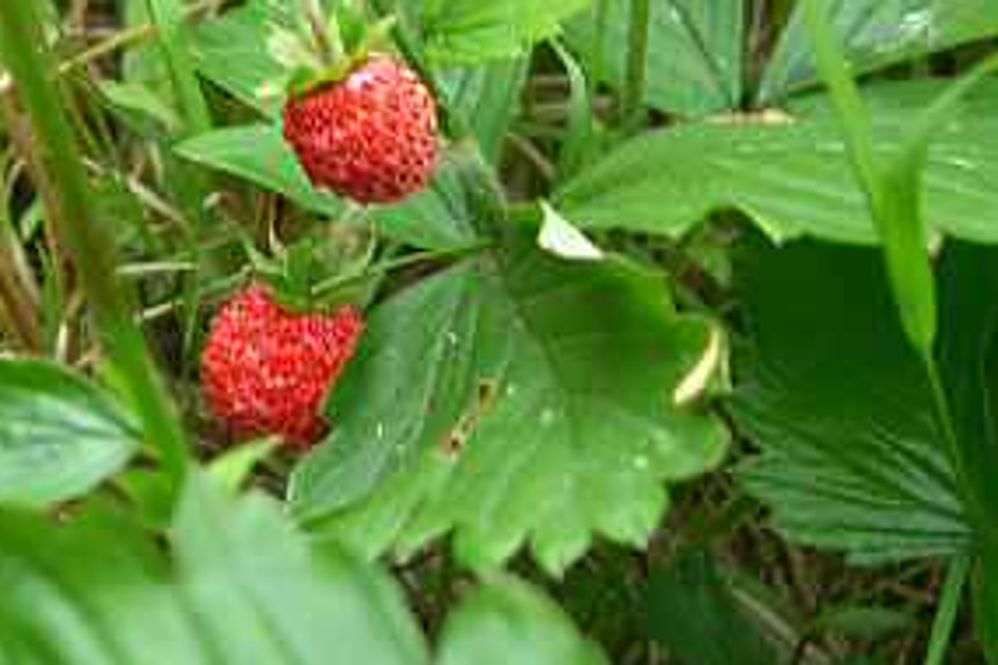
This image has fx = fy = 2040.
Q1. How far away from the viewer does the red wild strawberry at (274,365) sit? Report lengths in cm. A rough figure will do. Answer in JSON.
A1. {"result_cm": 18}

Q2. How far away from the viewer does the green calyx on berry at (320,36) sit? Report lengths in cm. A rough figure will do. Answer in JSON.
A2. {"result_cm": 16}

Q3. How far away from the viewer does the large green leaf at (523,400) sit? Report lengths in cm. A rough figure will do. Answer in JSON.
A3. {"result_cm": 17}

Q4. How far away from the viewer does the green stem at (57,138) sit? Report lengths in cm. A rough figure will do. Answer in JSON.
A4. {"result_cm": 13}

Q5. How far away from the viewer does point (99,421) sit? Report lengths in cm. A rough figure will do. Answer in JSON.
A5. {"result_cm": 15}

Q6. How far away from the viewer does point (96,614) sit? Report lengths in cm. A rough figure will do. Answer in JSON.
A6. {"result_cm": 13}

